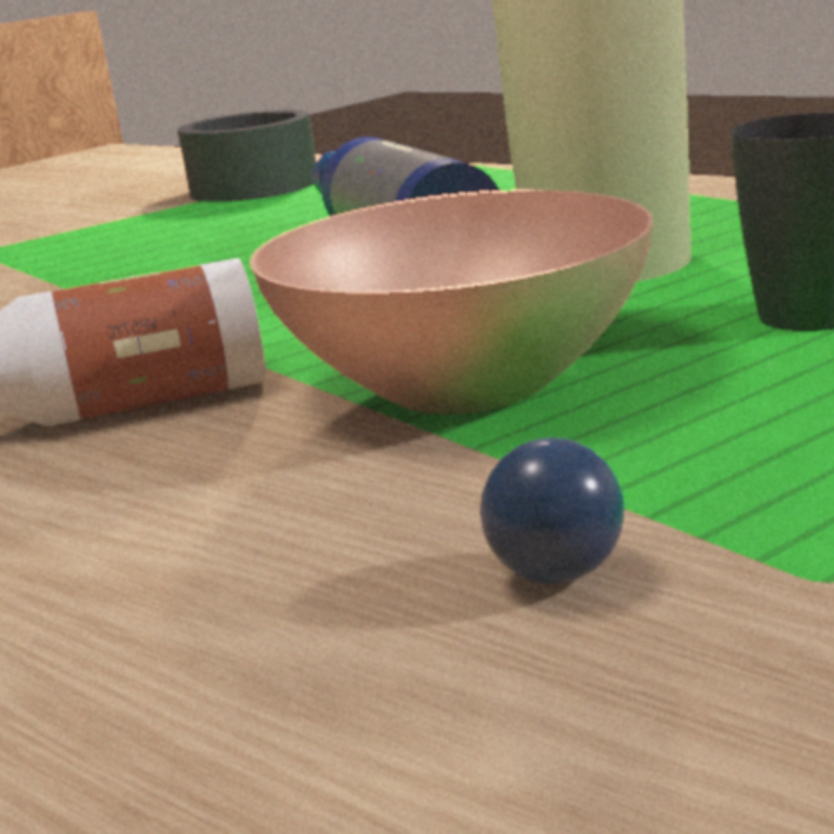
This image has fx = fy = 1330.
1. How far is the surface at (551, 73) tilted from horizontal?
89°
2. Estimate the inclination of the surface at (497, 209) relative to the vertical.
13°
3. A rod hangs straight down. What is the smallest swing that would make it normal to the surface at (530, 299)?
75°
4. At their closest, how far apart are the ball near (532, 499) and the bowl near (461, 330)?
7.8 cm
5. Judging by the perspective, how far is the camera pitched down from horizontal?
20°
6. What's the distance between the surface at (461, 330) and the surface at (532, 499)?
11.2 cm
